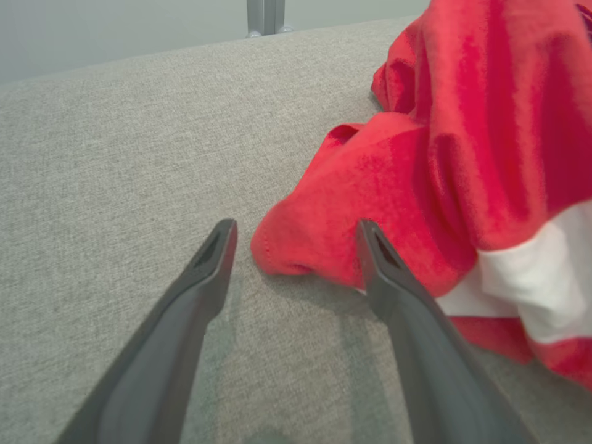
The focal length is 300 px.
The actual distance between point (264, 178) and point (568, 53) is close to 123 millimeters.
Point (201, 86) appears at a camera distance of 210 millimeters.
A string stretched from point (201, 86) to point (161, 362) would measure 200 millimeters.
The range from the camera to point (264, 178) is 160 millimeters.
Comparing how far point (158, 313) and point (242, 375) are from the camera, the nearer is point (158, 313).
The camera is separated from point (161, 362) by 61 millimeters.
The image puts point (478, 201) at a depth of 86 millimeters.
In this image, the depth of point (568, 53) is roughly 78 millimeters.
